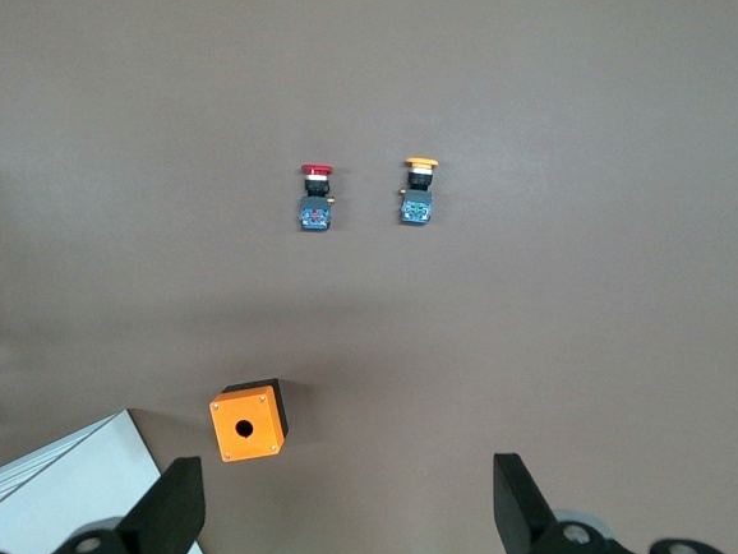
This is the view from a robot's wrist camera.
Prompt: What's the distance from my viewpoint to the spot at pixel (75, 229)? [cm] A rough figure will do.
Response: 64 cm

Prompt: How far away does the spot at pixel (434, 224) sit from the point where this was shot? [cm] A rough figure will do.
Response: 62 cm

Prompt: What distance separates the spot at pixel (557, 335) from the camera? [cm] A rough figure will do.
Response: 63 cm

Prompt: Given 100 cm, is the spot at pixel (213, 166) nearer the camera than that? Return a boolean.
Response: True

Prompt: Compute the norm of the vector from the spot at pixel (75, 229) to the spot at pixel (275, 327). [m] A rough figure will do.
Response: 0.29 m

